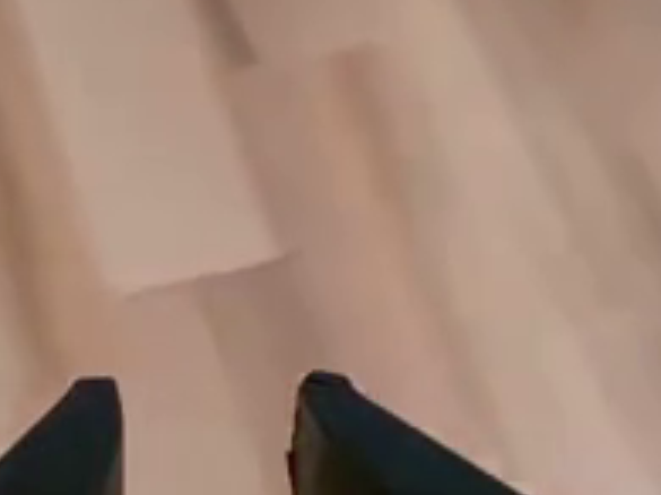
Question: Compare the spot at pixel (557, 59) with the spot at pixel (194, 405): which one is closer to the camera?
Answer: the spot at pixel (194, 405)

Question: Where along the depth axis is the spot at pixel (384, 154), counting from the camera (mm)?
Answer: 272 millimeters

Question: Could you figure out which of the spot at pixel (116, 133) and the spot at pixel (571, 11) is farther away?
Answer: the spot at pixel (571, 11)

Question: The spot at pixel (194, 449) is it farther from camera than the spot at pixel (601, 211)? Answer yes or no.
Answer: no

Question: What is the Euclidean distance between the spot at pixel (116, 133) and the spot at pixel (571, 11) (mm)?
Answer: 128 millimeters

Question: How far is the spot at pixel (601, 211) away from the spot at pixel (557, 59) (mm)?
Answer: 44 millimeters

